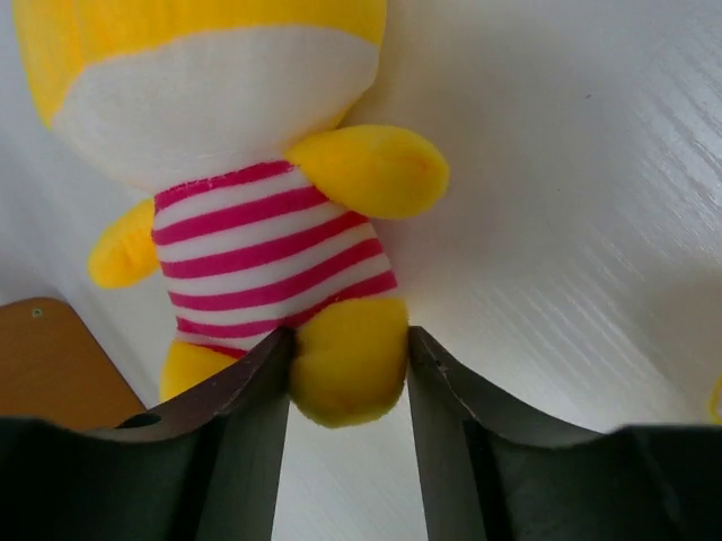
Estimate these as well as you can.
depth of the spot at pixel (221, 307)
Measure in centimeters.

13.5 centimeters

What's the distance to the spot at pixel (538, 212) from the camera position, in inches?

6.0 inches

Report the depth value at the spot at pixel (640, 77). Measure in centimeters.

13.0 centimeters

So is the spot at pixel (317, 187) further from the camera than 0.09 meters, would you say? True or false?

True

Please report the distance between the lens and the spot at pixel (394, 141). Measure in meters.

0.125 meters

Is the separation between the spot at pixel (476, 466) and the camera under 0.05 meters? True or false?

False

